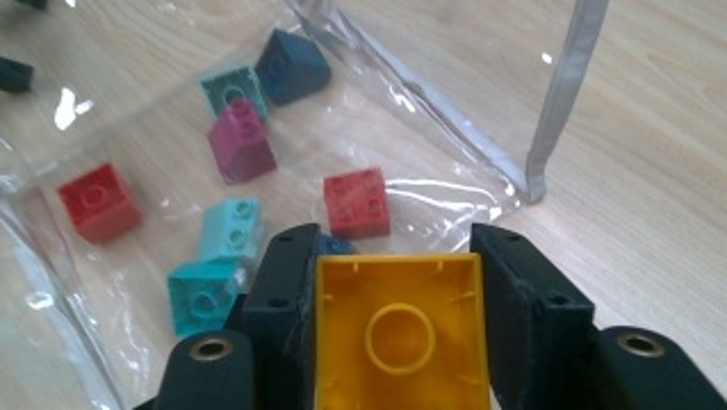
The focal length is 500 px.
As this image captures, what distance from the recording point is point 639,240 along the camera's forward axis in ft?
0.854

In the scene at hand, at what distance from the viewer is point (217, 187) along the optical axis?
0.287 m

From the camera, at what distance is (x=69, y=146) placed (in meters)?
0.306

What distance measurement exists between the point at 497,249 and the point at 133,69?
12.52 inches

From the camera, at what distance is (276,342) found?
0.238 ft

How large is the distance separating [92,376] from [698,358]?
0.959ft

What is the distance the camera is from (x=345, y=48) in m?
0.332

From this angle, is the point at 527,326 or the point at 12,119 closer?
the point at 527,326

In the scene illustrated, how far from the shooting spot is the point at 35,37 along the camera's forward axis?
0.354 metres

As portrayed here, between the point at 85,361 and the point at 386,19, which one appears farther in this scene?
the point at 386,19

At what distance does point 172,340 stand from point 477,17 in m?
0.279

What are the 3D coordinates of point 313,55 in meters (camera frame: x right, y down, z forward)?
(-0.030, -0.090, 0.302)

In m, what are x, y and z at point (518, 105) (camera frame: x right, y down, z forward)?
(0.094, -0.060, 0.305)

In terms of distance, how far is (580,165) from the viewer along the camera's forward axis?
0.284 m

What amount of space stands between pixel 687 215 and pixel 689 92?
8.6cm

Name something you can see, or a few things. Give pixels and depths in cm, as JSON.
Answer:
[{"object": "yellow brick", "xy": [399, 342], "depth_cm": 9.3}]

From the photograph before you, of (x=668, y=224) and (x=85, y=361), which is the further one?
(x=668, y=224)

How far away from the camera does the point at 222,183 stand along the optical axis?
28.9 cm
